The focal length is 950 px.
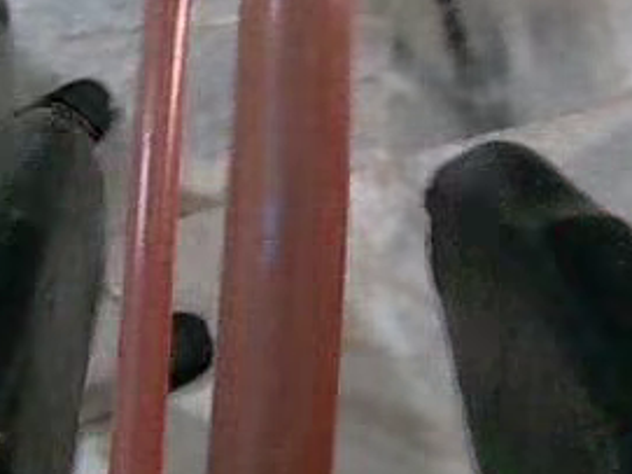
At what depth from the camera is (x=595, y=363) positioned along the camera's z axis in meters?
0.071

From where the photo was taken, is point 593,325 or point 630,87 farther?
point 630,87

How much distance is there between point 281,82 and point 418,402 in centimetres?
77.8

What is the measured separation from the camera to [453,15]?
0.902 meters

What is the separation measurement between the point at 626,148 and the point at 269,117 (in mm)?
844

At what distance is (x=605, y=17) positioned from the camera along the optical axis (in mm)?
906

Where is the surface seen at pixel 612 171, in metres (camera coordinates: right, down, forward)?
(0.264, -0.060, 0.890)

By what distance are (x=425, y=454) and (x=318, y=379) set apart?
0.780m

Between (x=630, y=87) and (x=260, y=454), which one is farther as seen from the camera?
(x=630, y=87)

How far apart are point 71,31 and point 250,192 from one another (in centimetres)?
85.3

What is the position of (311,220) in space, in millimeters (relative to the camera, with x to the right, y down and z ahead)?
(-1, -2, 99)

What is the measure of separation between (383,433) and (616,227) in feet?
2.564

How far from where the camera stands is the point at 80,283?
0.102 meters

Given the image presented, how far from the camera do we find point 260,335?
0.097 metres

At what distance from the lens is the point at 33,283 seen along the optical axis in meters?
0.080

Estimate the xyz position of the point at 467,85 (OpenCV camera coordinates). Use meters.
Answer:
(0.139, -0.141, 0.894)

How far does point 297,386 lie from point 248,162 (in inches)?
0.94

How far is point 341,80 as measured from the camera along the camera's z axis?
0.341 ft

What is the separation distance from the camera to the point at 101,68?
894mm

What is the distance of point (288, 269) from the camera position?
0.097 m
